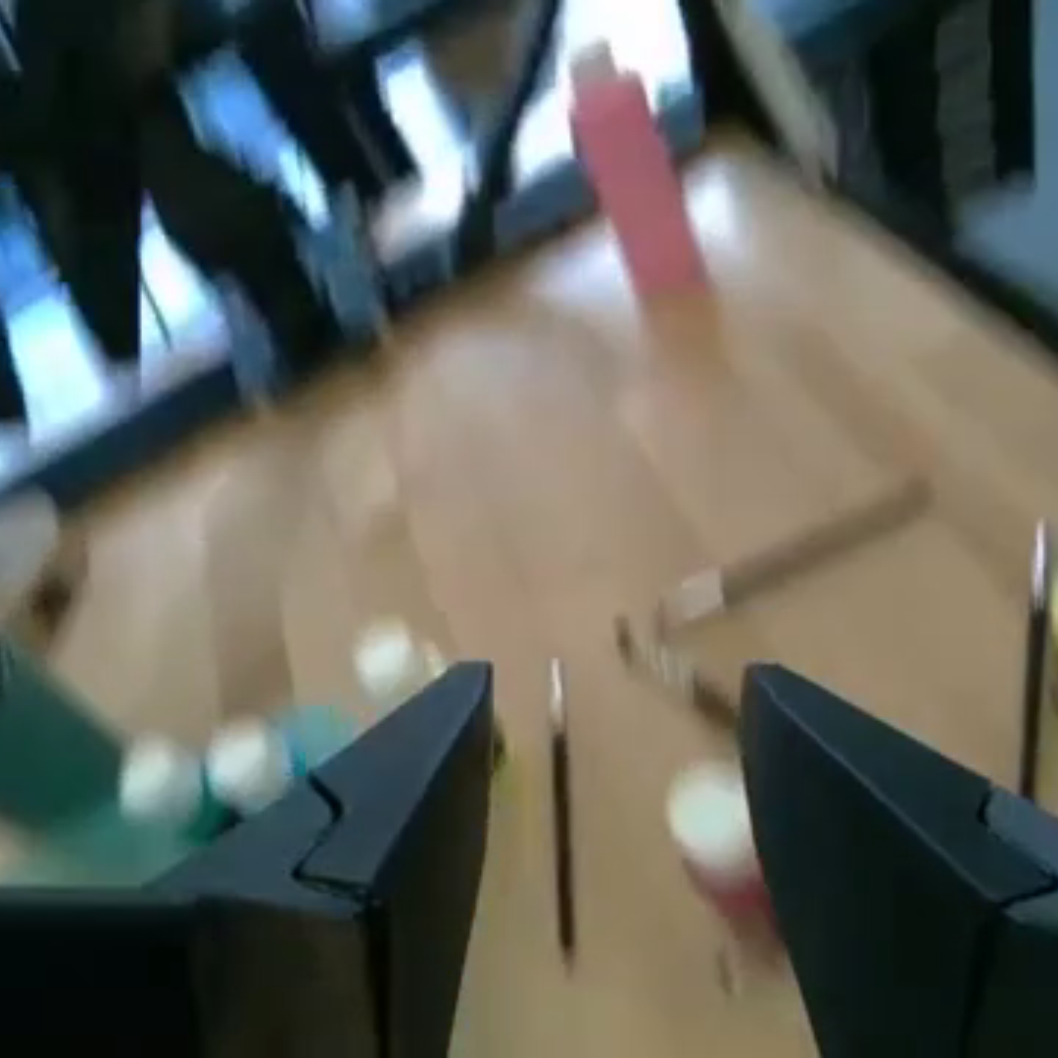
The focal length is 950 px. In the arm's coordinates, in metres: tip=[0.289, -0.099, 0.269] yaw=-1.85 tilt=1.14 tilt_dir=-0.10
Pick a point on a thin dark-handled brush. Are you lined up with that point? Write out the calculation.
Thin dark-handled brush: pixel (559, 718)
Spot straight below the gripper: below the image
Offset right in the image ≈ -0.103 m
Offset up in the image ≈ 0.185 m
Image right, in the arm's axes = (cos(yaw), sin(yaw)) = (cos(-1.85), sin(-1.85)) = (-0.276, -0.961)
Image up, in the arm's axes = (-sin(yaw), cos(yaw)) = (0.961, -0.276)
Move = offset right × image right + offset up × image up = -0.103 × (-0.276, -0.961) + 0.185 × (0.961, -0.276) = (0.206, 0.048) m
Goal = tip + move = (0.289, -0.099) + (0.206, 0.048) = (0.495, -0.051) m
Length of the move = √(0.206² + 0.048²) = 0.212 m
Lined up (within 0.02 m)? 0.212 ≥ 0.02, so no
